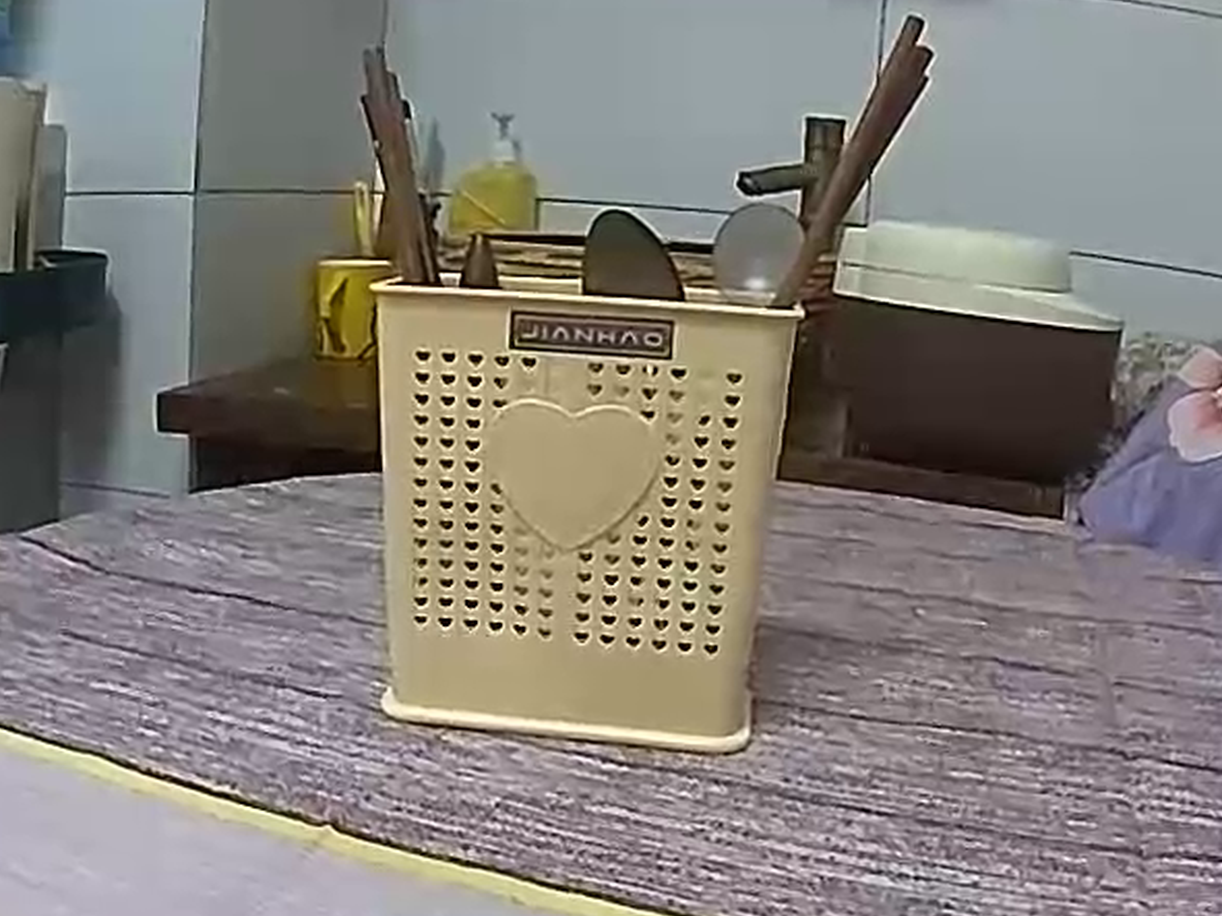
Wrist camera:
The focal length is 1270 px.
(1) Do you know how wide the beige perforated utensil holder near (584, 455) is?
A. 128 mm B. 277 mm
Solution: A
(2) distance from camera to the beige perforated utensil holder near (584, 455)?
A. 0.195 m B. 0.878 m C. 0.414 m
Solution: C
